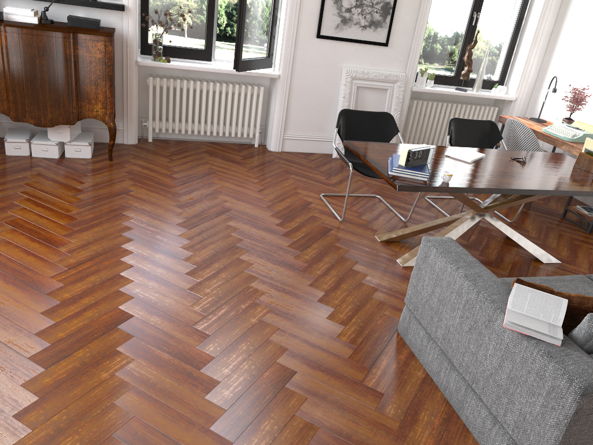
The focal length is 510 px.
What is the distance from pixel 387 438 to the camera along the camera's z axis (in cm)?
236

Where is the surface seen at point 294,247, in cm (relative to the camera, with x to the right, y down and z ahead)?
(-2, 10, 399)

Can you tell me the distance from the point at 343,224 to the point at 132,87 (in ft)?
9.11

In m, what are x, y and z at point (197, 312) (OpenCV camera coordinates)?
(-0.59, 0.46, 3.05)

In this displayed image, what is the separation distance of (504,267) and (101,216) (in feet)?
10.6

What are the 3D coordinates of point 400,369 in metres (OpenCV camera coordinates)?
(0.57, 0.75, 2.83)

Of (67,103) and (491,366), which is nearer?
(491,366)

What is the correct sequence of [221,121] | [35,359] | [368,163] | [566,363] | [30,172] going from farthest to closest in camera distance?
[221,121] > [30,172] > [368,163] > [35,359] > [566,363]

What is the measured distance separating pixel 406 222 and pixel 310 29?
2.53m

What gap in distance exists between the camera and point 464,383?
2.53 m

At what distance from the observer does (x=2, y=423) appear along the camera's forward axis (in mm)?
2155

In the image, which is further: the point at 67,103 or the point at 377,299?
the point at 67,103

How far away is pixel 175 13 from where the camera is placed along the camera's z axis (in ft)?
18.1

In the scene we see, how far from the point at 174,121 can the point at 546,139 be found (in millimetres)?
4182

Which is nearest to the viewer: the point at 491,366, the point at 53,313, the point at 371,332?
the point at 491,366

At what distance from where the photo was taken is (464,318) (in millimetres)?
2524

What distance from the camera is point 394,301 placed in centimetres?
347

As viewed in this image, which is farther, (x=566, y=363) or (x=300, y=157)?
(x=300, y=157)

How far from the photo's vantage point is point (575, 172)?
13.9ft

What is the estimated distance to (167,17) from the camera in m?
5.53

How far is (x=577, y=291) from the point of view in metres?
3.09

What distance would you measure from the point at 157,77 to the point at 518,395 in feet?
16.0

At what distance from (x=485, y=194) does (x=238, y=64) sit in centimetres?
309
